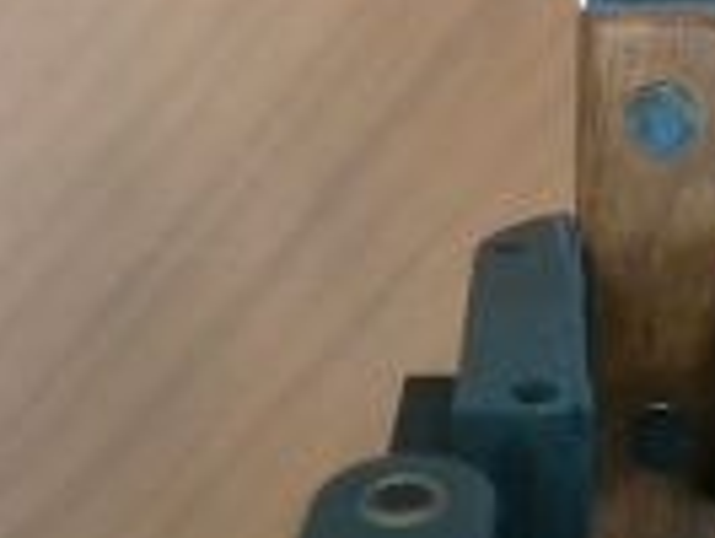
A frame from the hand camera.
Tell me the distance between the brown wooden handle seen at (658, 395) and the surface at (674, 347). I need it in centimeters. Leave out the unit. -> 0.4
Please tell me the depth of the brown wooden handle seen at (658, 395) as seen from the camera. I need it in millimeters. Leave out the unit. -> 92
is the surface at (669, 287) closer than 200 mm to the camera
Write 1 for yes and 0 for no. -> 1
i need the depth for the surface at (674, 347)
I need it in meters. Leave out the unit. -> 0.091
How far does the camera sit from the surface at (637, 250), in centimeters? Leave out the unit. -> 9.1
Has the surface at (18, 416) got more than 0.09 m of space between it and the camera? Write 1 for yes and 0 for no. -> 1
